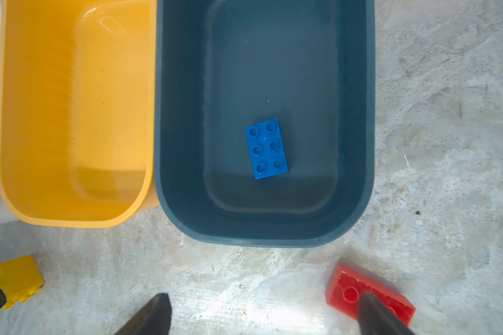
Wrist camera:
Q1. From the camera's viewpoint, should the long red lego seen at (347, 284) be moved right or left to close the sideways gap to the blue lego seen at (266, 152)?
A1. left

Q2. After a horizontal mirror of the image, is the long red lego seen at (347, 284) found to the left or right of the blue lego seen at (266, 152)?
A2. left

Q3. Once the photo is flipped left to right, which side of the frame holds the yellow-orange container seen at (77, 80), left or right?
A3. right

